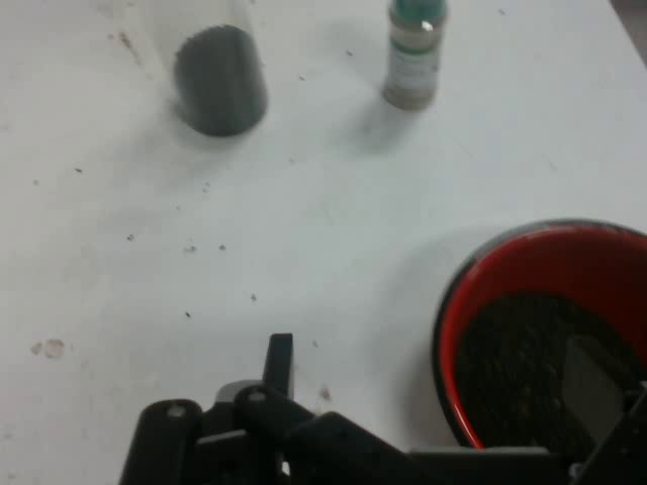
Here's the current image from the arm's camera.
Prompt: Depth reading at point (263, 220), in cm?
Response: 41.3 cm

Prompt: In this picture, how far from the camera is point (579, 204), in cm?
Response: 40.4 cm

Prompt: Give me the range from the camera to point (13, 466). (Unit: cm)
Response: 35.3 cm

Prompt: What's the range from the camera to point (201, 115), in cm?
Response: 42.5 cm

